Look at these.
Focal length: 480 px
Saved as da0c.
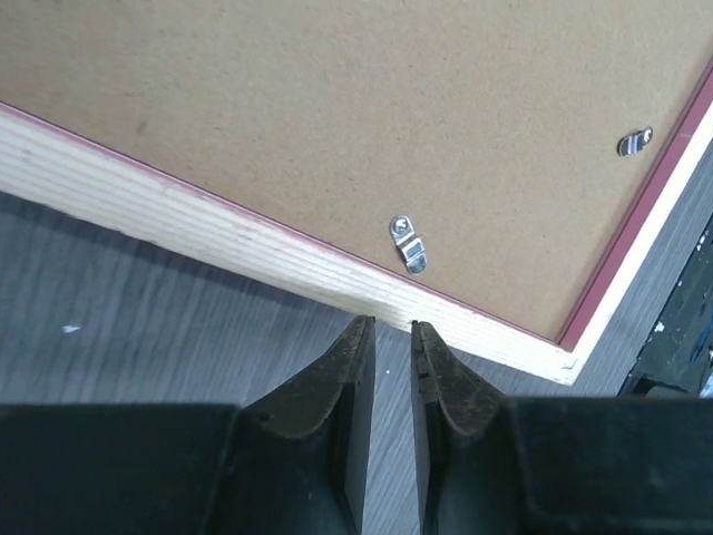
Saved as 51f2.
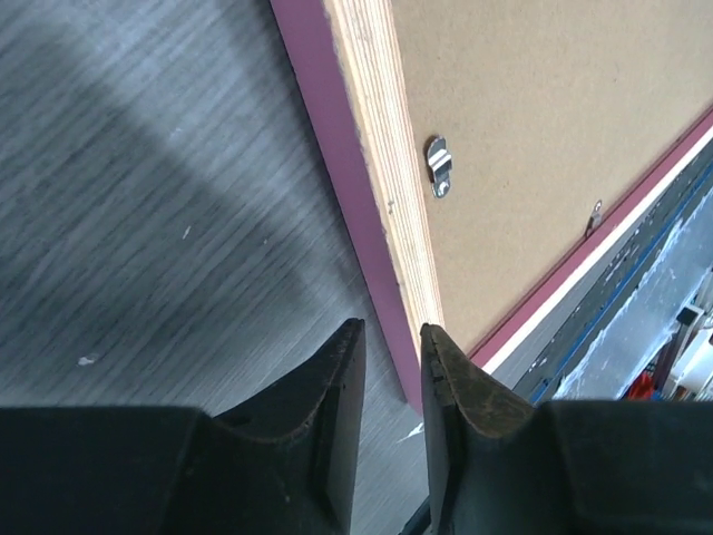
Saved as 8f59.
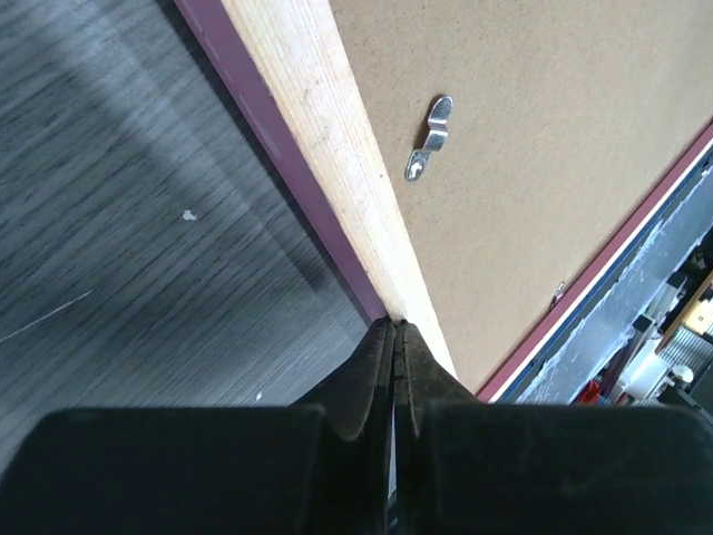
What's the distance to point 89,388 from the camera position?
~4.2 inches
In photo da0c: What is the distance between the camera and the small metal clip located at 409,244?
~6.3 inches
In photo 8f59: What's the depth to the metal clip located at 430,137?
~5.1 inches
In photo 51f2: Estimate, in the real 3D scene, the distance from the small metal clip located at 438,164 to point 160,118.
~3.3 inches
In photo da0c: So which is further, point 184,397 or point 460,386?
point 184,397
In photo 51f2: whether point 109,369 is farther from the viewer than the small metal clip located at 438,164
no
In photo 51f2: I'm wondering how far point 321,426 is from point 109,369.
~2.8 inches
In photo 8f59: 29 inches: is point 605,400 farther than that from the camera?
yes
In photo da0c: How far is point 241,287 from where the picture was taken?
~6.0 inches
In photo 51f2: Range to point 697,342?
~37.9 inches
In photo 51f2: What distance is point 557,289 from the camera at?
~10.5 inches
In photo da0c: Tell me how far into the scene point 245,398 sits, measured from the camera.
~6.5 inches
